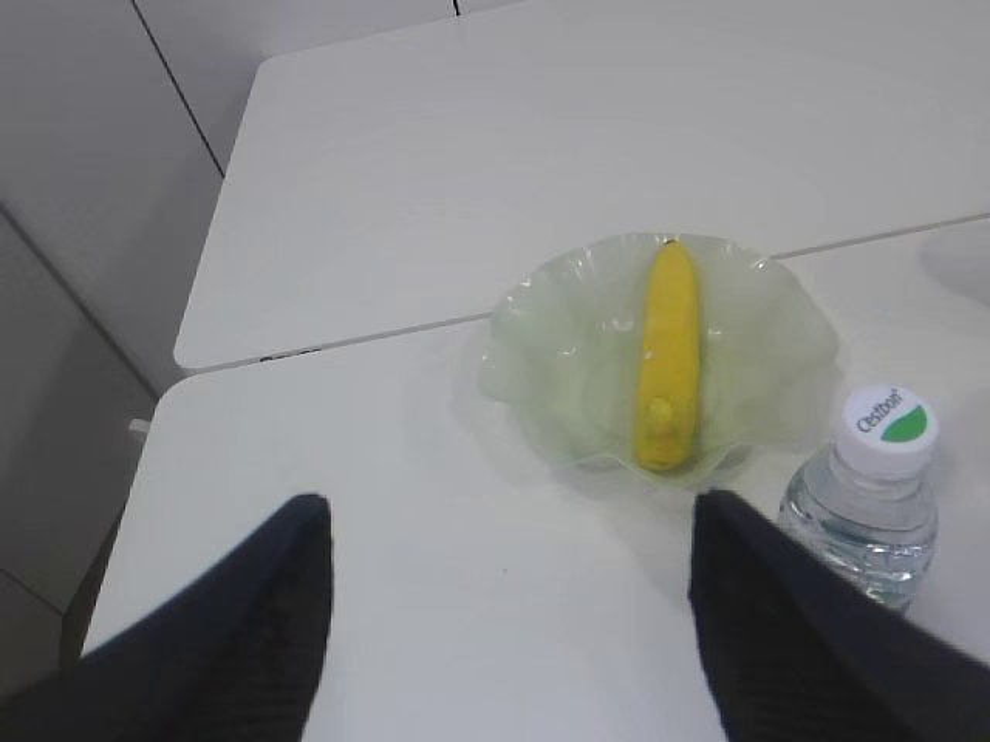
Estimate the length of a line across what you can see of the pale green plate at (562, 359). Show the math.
True size ≈ 20.7 cm
Edges: (491, 325), (820, 382)
Size in pixels = sqrt((820 - 491)^2 + (382 - 325)^2) = 334 px
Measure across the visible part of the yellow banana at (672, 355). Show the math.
True size ≈ 3.5 cm
Edges: (642, 355), (698, 355)
Size in pixels = 698 - 642 = 56 px
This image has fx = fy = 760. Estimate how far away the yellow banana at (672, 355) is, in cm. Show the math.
Distance = focal length * true size / size in pixels = 760 * 3.5 / 56 = 47.5 cm
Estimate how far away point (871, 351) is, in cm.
50.9
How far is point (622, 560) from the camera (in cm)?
43.6
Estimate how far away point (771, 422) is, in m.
0.465
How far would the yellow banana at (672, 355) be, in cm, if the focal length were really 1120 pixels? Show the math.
Distance = focal length * true size / size in pixels = 1120 * 3.5 / 56 = 70.0 cm
